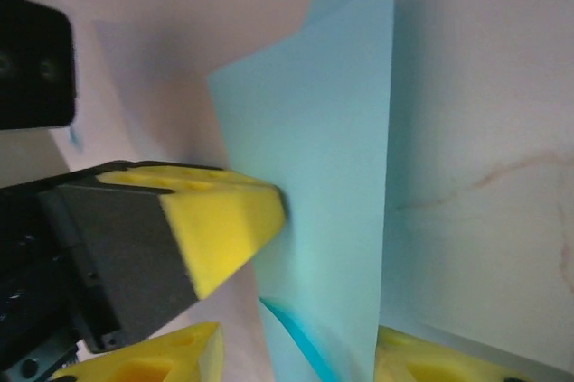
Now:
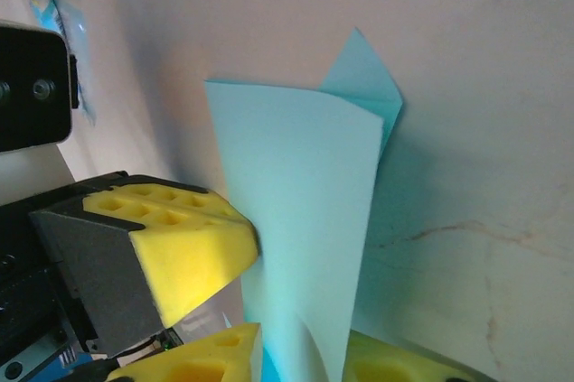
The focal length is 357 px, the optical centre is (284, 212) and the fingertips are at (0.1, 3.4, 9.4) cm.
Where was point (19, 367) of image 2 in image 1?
[34, 365]
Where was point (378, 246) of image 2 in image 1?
[436, 203]
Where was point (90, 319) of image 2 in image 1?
[111, 305]
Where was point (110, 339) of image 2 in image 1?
[134, 326]
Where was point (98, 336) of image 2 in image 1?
[121, 325]
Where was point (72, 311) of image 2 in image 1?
[87, 301]
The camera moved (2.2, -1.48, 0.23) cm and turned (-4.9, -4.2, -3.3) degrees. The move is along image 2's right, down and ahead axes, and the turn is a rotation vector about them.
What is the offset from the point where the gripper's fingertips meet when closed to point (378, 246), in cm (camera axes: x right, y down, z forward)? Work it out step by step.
In image 1: (436, 203)
Lens distortion: small
Corrected for the turn = (436, 203) rotated by (4.9, 4.2, 3.3) degrees = (470, 181)
Parallax in x = 470 - 378 = 92 px
Pixels from centre = 470 - 284 = 186 px
Depth = (focal length × move right - pixels from centre × move ahead) / parallax = (357 × 2.2 - 186 × 0.23) / 92 = (785.4 - 42.78) / 92 = 742.62 / 92 = 8.1 cm
Right of the camera = (x - centre x) × depth / focal length = (378 - 284) × 8.1 / 357 = 2.1 cm
Down from the camera = (y - centre y) × depth / focal length = (246 - 212) × 8.1 / 357 = 0.8 cm
From the fingertips = (right, down, depth) - fingertips = (2.1, 0.8, 8.1) - (0.1, 3.4, 9.4) = (2.0, -2.6, -1.3) cm
Between the fingers? no
